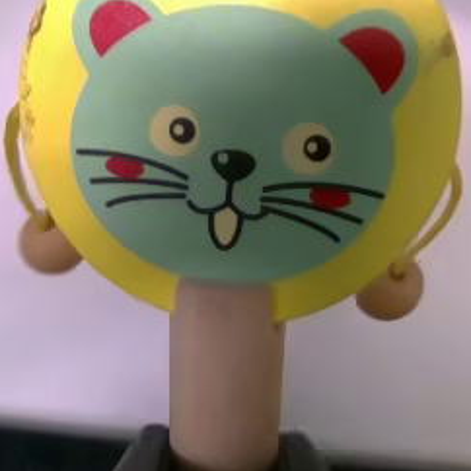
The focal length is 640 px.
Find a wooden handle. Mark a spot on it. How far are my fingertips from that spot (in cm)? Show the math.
Where the fingertips would meet: at (230, 441), depth: about 9.9 cm
Wooden handle: at (224, 333), depth: about 8.0 cm
Ahead = object depth - fingertip depth = 8.0 - 9.9 = -1.9 cm
Right of the fingertips: about -0.1 cm
Down from the fingertips: about -2.0 cm
Distance = sqrt(ahead^2 + right^2 + down^2) = sqrt((-1.9)^2 + (-0.1)^2 + (-2.0)^2) = 2.8 cm
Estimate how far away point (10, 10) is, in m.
0.216
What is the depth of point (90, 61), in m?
0.074
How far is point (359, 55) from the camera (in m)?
0.072
